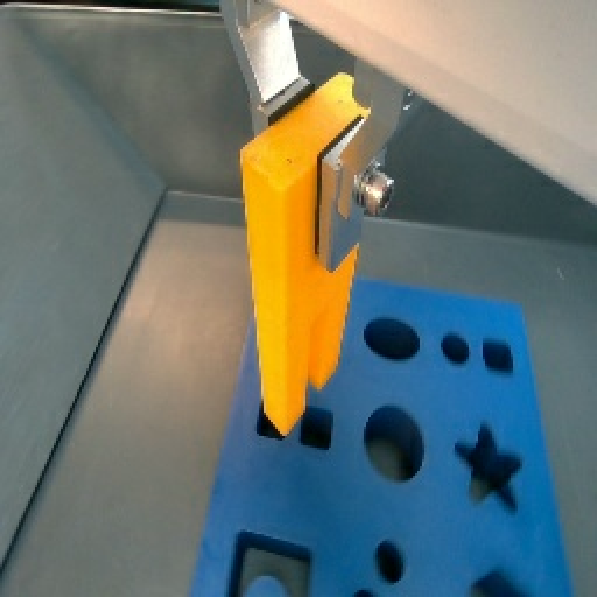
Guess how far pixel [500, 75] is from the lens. about 6.2 cm
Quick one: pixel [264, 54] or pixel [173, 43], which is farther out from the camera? pixel [173, 43]
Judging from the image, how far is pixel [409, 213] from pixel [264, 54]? about 33.8 cm
